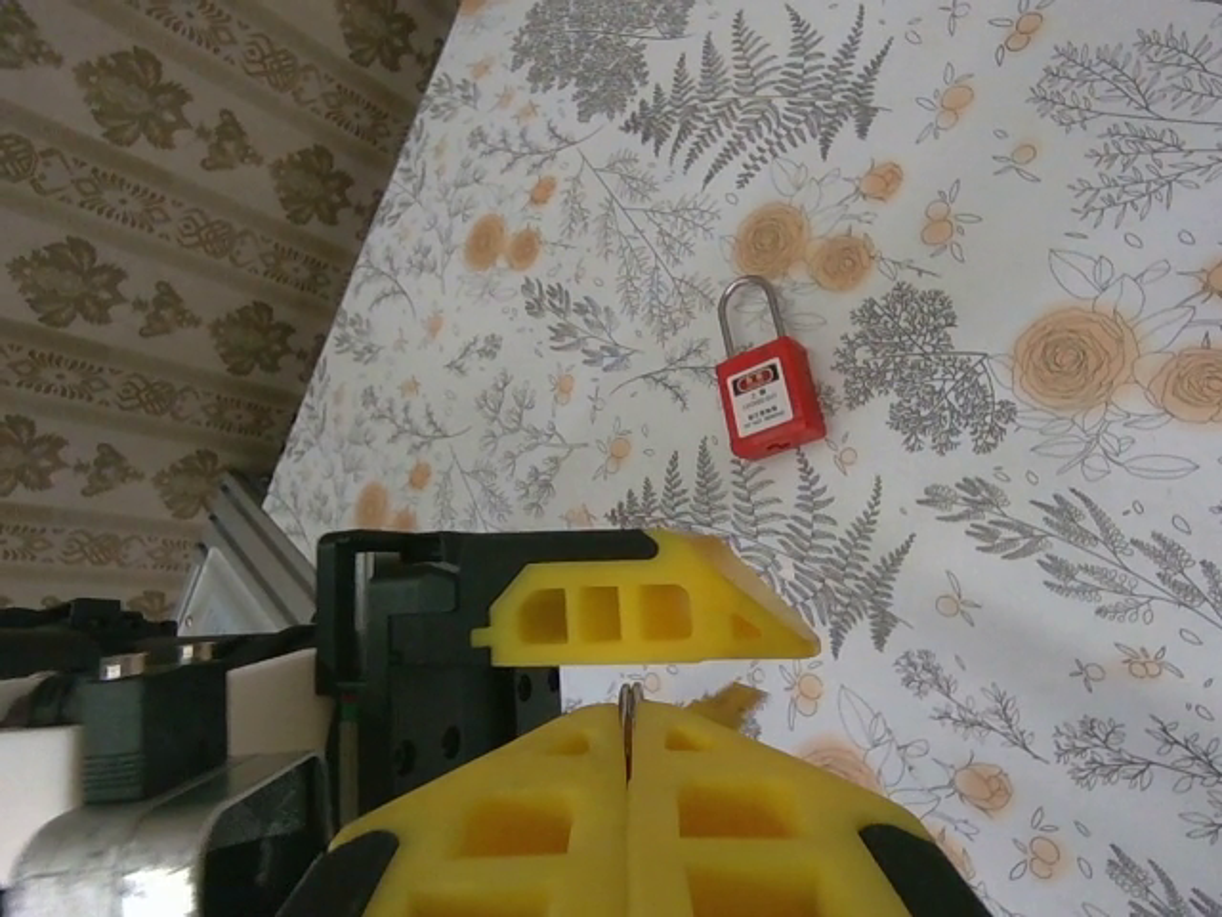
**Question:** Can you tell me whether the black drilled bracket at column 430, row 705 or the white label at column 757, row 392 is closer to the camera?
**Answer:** The black drilled bracket

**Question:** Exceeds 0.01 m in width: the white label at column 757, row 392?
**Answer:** Yes

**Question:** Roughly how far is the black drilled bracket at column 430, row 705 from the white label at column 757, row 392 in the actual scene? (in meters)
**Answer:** About 0.223 m

